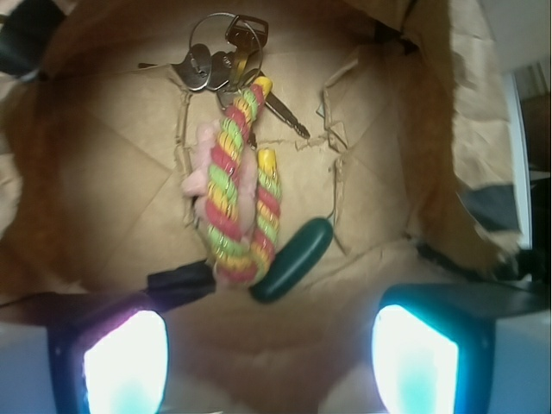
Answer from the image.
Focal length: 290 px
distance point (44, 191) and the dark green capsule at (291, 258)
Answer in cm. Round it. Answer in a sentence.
In the real scene, point (44, 191) and the dark green capsule at (291, 258) are separated by 17 cm, point to point.
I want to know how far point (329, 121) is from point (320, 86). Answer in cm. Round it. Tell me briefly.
The distance from point (329, 121) to point (320, 86) is 3 cm.
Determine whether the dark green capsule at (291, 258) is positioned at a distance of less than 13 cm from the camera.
No.
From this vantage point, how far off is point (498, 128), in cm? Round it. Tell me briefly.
Point (498, 128) has a depth from the camera of 11 cm.
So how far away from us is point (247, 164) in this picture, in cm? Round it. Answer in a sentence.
By my estimate, point (247, 164) is 18 cm from the camera.
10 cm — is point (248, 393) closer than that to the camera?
No.
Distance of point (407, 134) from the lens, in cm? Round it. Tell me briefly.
The distance between the lens and point (407, 134) is 20 cm.
